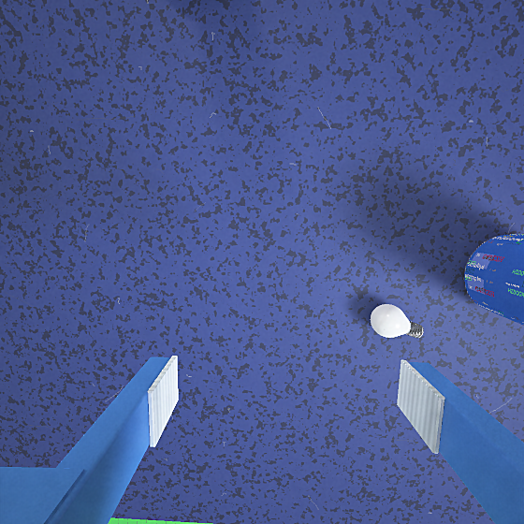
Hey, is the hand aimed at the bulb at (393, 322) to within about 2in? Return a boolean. False
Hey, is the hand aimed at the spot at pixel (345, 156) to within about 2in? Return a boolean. False
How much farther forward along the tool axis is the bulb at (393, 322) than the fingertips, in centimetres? Estimated 11.2cm.
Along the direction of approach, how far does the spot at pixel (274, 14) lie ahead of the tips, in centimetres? 14.0cm in the pointing direction.
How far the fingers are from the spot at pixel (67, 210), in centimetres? Roughly 24.7cm.
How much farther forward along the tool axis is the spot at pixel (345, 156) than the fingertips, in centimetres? It's 13.8cm.
